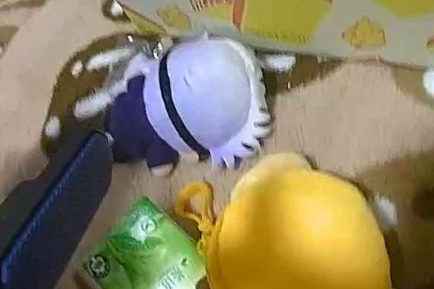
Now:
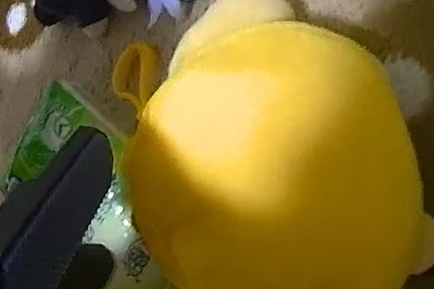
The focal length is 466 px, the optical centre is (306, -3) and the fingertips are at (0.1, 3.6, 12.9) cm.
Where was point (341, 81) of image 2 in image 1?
[344, 203]
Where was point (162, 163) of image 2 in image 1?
[235, 242]
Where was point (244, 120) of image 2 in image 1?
[286, 218]
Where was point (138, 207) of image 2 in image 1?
[214, 268]
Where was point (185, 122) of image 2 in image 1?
[248, 219]
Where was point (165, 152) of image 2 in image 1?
[237, 236]
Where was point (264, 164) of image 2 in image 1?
[298, 243]
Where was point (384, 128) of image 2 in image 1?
[369, 231]
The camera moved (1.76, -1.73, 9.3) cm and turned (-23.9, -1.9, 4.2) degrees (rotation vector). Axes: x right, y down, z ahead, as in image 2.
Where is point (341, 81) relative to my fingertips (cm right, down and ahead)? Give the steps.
In image 1: (344, 203)
Lens distortion: too large to triangulate
Depth ~ 11.3 cm
Right of the camera = (x - centre x) * depth / focal length = (341 - 306) * 11.3 / 466 = 0.8 cm
Down from the camera = (y - centre y) * depth / focal length = (81 - (-3)) * 11.3 / 466 = 2.0 cm
Offset = (right, down, depth) - fingertips = (0.8, 2.0, 11.3) - (0.1, 3.6, 12.9) = (0.7, -1.6, -1.6) cm
Is that point where the fingertips would close? no
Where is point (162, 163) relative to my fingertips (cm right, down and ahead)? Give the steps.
In image 1: (235, 242)
Lens distortion: too large to triangulate
Depth ~ 11.1 cm
Right of the camera ~ -3.7 cm
Down from the camera ~ 4.3 cm
Offset = (right, down, depth) - fingertips = (-3.7, 4.3, 11.1) - (0.1, 3.6, 12.9) = (-3.8, 0.7, -1.8) cm
Is that point where the fingertips would close? maybe
